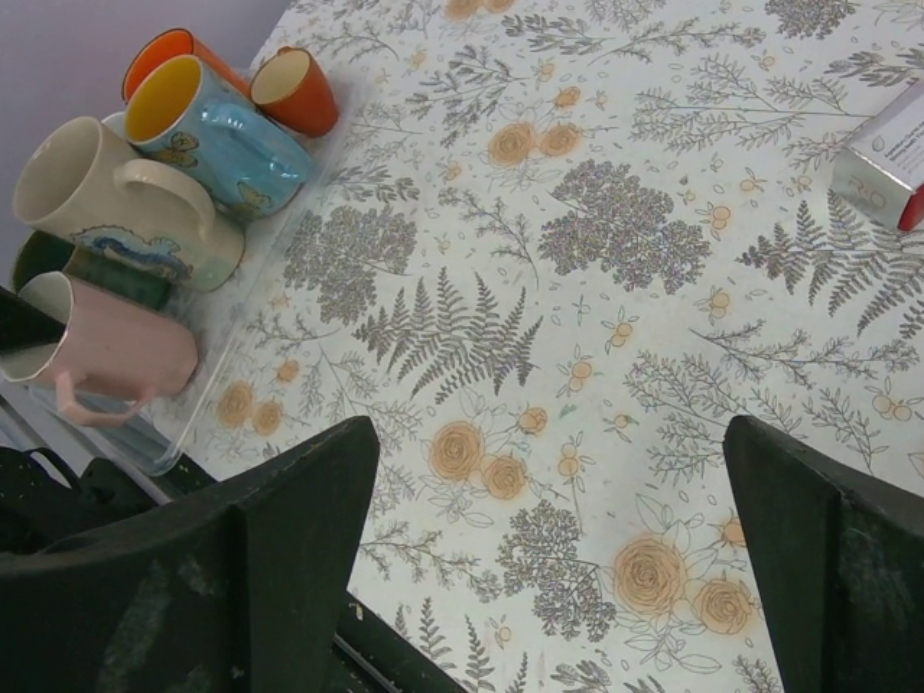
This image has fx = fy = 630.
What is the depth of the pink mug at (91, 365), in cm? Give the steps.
Real size ≈ 9.5 cm
Edge pixels: (69, 419), (120, 299)
Size in pixels = √((120 − 69)² + (419 − 299)²) = 130 px
Depth = focal length × real size / size in pixels = 630 × 9.5 / 130 = 46.0 cm
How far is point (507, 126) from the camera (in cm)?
49.0
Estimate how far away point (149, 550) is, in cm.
7.0
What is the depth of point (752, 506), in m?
0.132
